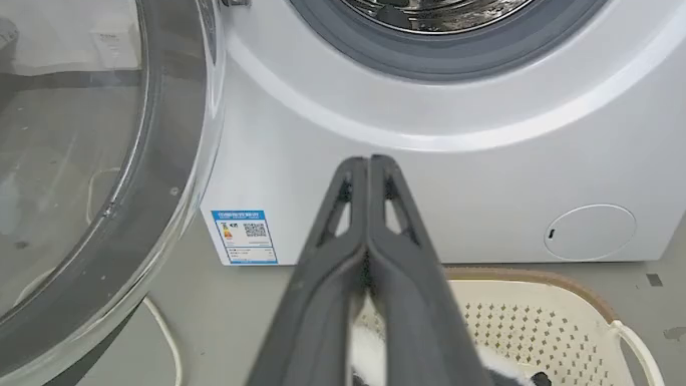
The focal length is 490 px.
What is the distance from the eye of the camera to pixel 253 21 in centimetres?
46.5

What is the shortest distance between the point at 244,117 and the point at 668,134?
1.477 ft

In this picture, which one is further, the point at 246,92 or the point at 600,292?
the point at 600,292

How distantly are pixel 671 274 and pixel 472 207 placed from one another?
12.71 inches

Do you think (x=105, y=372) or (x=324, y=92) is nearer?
(x=324, y=92)

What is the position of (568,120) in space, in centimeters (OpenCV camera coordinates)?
(23.3, -7.4, 49.1)

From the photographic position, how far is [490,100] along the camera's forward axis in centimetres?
50.2

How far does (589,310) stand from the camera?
0.480 meters

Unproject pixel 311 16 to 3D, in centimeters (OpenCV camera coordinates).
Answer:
(-3.1, -16.8, 45.9)

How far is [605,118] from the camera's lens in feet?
1.587

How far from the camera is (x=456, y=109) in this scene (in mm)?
514

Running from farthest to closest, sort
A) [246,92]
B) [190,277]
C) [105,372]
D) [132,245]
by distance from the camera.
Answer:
[190,277] > [105,372] > [246,92] > [132,245]

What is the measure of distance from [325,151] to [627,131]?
1.064 feet

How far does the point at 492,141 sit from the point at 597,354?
0.235 m

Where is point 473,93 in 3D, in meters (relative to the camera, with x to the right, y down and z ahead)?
(0.136, -0.103, 0.499)

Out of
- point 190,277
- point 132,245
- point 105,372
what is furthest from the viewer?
point 190,277

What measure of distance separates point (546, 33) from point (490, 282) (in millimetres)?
258

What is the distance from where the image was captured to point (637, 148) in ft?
1.663

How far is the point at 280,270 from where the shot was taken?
0.729 meters

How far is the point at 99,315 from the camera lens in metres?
0.281

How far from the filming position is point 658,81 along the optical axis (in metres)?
0.447

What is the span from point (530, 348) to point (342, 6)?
0.426 metres
